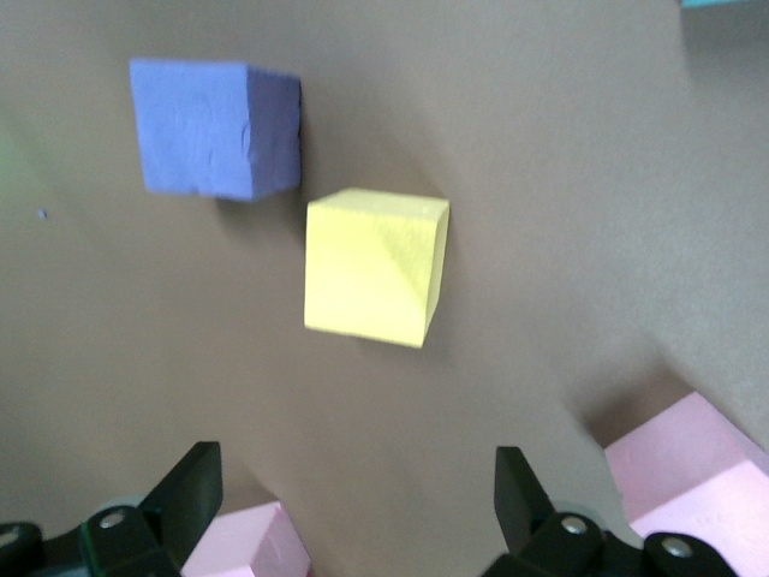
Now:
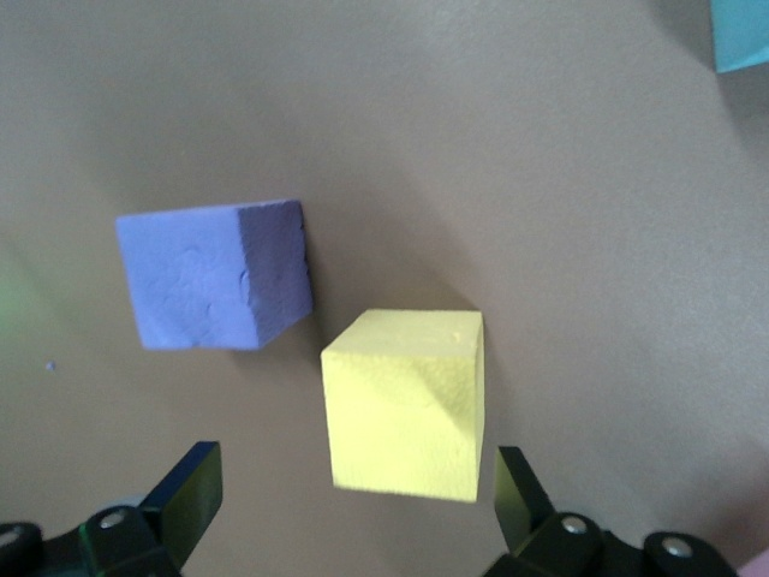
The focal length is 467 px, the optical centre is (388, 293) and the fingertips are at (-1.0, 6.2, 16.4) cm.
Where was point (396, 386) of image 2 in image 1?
[368, 239]
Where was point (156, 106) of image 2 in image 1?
out of view
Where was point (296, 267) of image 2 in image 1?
[290, 139]
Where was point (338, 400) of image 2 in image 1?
[317, 247]
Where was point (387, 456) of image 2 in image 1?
[353, 301]
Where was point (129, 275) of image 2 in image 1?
[138, 118]
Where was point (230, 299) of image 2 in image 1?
[231, 151]
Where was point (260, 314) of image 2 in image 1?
[256, 169]
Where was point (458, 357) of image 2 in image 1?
[423, 218]
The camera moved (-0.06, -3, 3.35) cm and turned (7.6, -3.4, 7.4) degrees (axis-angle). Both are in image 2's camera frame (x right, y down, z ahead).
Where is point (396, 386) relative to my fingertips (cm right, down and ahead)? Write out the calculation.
Same point in image 1: (368, 239)
Lens distortion: small
Without the rotation = (368, 239) rotated by (-7.6, 3.4, -7.4) degrees = (393, 302)
Shift in y = 302 - 386 = -84 px
Pixels from centre = 302 - 293 = 9 px
Depth = (focal length · move down - pixels from centre · move ahead) / shift = (467 · (-3) - 9 · 3.35) / (-84) = (-1401 - 30.15) / (-84) = -1431.15 / (-84) = 17.0 cm
Right of the camera = (x - centre x) · depth / focal length = (396 - 388) · 17.0 / 467 = 0.3 cm
Down from the camera = (y - centre y) · depth / focal length = (386 - 293) · 17.0 / 467 = 3.4 cm
Offset = (right, down, depth) - fingertips = (0.3, 3.4, 17.0) - (-1.0, 6.2, 16.4) = (1.3, -2.8, 0.6) cm
Between the fingers? no
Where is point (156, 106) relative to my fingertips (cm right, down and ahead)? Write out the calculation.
Same point in image 1: out of view, so can't triangulate
Depth ≈ 24.0 cm
Right of the camera = (x - centre x) · depth / focal length = (156 - 388) · 24.0 / 467 = -11.9 cm
Down from the camera = (y - centre y) · depth / focal length = (106 - 293) · 24.0 / 467 = -9.6 cm
Offset = (right, down, depth) - fingertips = (-11.9, -9.6, 24.0) - (-1.0, 6.2, 16.4) = (-10.9, -15.8, 7.6) cm
Between the fingers? no
